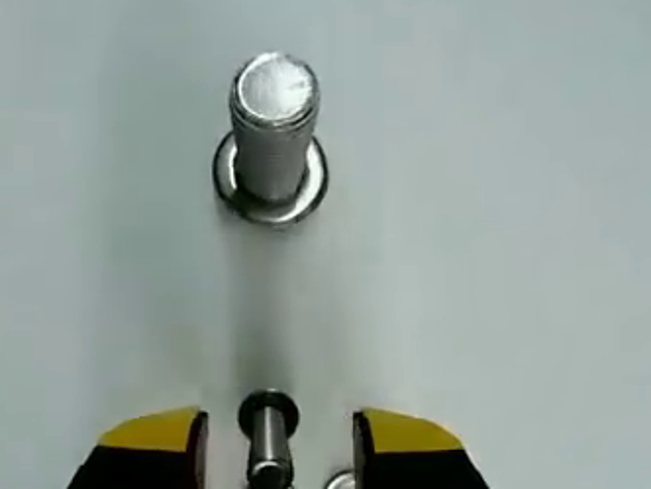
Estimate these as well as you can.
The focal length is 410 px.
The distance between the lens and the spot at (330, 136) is 154 mm.
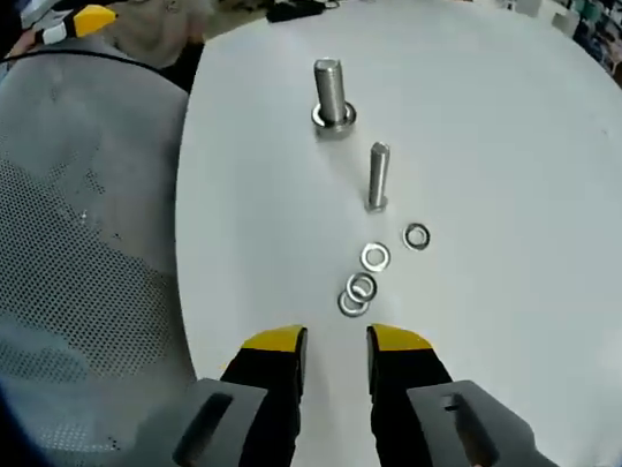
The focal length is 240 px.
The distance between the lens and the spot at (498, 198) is 150 mm.
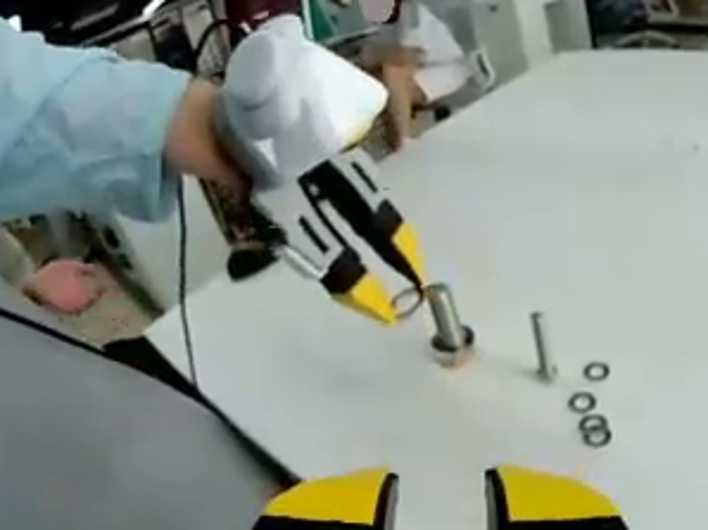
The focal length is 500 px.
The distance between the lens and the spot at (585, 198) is 531 mm.
